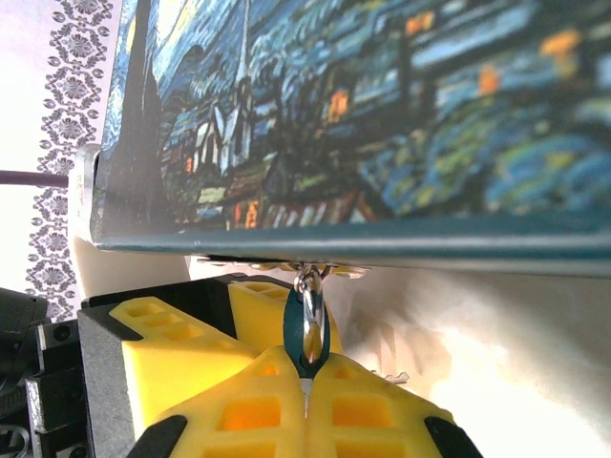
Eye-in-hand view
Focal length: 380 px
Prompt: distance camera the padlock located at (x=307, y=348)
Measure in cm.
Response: That's 8.9 centimeters.

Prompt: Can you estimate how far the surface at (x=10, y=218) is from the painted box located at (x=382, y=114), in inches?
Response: Best guess: 27.1 inches.

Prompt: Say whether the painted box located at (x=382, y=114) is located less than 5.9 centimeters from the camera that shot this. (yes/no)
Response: yes

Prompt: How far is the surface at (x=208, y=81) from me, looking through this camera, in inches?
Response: The surface at (x=208, y=81) sits about 3.0 inches away.

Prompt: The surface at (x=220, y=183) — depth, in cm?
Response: That's 7.0 centimeters.

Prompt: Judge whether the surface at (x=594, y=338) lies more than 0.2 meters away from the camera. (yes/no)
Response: no

